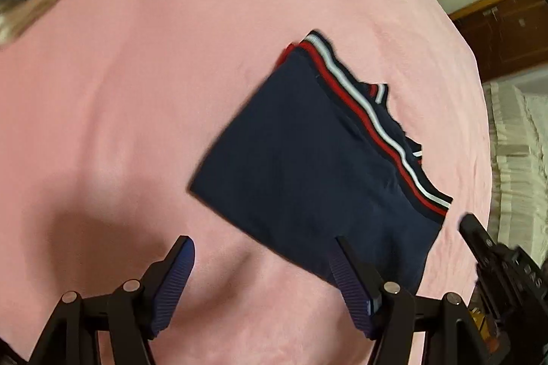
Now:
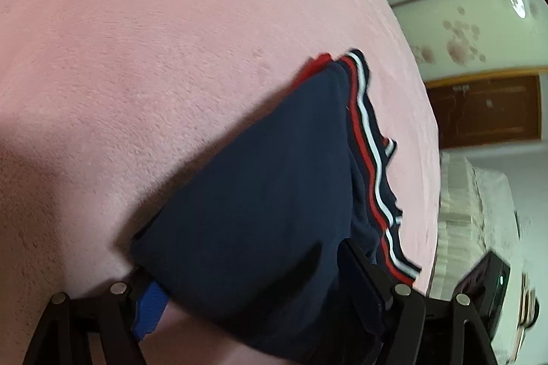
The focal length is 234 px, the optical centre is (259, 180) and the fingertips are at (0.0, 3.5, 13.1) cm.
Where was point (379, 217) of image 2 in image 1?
[389, 150]
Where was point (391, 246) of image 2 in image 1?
[414, 177]
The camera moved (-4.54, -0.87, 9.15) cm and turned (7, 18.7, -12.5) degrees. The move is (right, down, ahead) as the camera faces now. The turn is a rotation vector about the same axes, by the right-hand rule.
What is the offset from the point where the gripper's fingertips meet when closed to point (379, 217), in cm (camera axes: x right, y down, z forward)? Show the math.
In image 1: (389, 150)
Lens distortion: large, but it has little effect on this depth
With the camera's turn undone = (389, 150) rotated by (-7, -18.7, 12.5) degrees = (302, 198)
Disparity in x = 302 - 379 = -77 px
Pixels from centre = 302 - 259 = 43 px
Depth = (focal length × move right - pixels from centre × move ahead) / disparity = (234 × (-4.54) - 43 × 9.15) / (-77) = (-1062.36 - 393.45) / (-77) = -1455.81 / (-77) = 18.9 cm
Right of the camera ≈ 10.8 cm
Down from the camera ≈ 3.3 cm
From the fingertips = (right, down, depth) - fingertips = (10.8, 3.3, 18.9) - (0.0, 3.5, 13.1) = (10.8, -0.2, 5.8) cm
Between the fingers? no
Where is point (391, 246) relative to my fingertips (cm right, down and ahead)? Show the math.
In image 1: (414, 177)
Lens distortion: large, but it has little effect on this depth
With the camera's turn undone = (414, 177) rotated by (-7, -18.7, 12.5) degrees = (317, 226)
Disparity in x = 317 - 391 = -74 px
Pixels from centre = 317 - 259 = 58 px
Depth = (focal length × move right - pixels from centre × move ahead) / disparity = (234 × (-4.54) - 58 × 9.15) / (-74) = (-1062.36 - 530.7) / (-74) = -1593.06 / (-74) = 21.5 cm
Right of the camera ≈ 14.1 cm
Down from the camera ≈ 7.0 cm
From the fingertips = (right, down, depth) - fingertips = (14.1, 7.0, 21.5) - (0.0, 3.5, 13.1) = (14.1, 3.5, 8.4) cm
Between the fingers? no
